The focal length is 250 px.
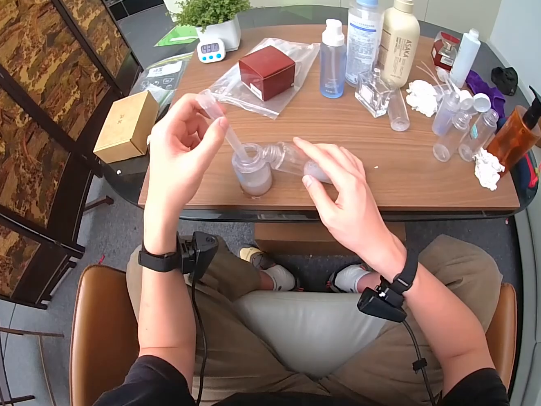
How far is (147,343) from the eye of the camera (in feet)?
1.032

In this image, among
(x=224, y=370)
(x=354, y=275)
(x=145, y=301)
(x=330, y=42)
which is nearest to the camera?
(x=145, y=301)

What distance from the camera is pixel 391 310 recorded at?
0.931ft

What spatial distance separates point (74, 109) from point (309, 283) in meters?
1.480

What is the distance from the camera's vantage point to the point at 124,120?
457 mm

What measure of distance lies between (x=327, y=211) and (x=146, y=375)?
0.315m

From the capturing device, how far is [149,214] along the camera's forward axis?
0.271 meters

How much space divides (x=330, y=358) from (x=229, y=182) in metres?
0.469

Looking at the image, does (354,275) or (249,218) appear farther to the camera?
(354,275)

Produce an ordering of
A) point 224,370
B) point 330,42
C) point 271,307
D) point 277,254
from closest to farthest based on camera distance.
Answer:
point 330,42 < point 224,370 < point 271,307 < point 277,254

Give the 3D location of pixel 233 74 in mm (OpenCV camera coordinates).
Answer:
(-78, -288, 507)

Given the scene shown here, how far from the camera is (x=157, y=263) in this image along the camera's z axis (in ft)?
0.915

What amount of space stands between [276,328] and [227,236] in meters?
0.570

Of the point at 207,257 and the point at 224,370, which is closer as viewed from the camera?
the point at 207,257

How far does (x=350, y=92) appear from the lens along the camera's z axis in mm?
465

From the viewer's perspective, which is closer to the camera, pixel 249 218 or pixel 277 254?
pixel 249 218

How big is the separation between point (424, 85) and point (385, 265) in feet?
1.299

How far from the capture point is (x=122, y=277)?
438 millimetres

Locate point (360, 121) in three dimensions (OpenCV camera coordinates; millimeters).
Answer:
(169, -149, 427)

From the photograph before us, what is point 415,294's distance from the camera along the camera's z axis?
0.279 meters

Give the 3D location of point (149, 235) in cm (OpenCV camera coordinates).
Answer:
(-14.4, 3.9, 27.4)

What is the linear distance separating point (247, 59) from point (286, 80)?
87 mm

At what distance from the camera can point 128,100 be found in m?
0.486
